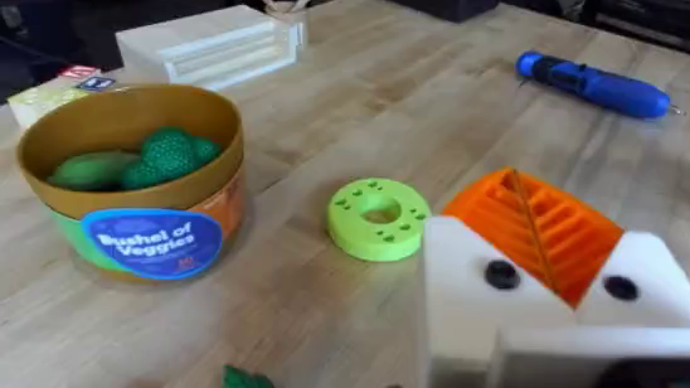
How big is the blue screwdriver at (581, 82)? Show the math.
True size ~ 21.2 cm
Opposite edges: (517, 64), (670, 109)
Apparent size = sqrt((670 - 517)**2 + (109 - 64)**2) = 159 px
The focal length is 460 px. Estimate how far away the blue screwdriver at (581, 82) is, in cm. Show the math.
Depth = focal length * true size / apparent size = 460 * 21.2 / 159 = 61.3 cm
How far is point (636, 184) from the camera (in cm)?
49.5
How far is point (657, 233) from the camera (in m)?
0.43
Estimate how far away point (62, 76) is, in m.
0.52
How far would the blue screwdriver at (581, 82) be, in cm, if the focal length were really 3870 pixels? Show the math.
Depth = focal length * true size / apparent size = 3870 * 21.2 / 159 = 516.0 cm
